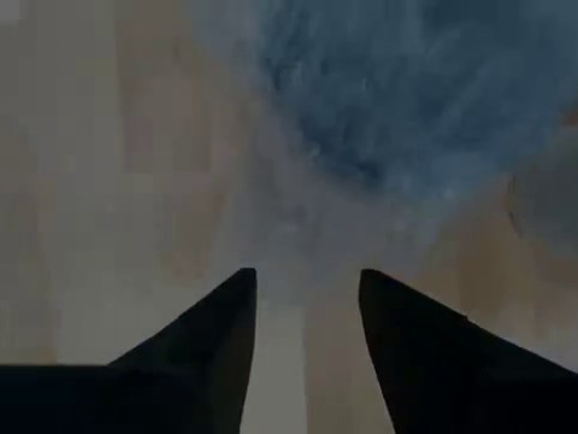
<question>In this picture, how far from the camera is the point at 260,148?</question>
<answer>About 20.4 cm</answer>
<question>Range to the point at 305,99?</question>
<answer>About 20.6 cm</answer>
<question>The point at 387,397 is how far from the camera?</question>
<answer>About 8.5 cm</answer>
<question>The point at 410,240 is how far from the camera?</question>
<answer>About 21.6 cm</answer>
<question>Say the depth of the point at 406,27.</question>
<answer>About 21.0 cm</answer>
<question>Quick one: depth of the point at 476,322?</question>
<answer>About 22.2 cm</answer>
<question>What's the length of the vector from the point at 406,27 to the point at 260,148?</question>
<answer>About 10.1 cm</answer>
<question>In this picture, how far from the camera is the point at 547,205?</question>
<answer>About 18.4 cm</answer>
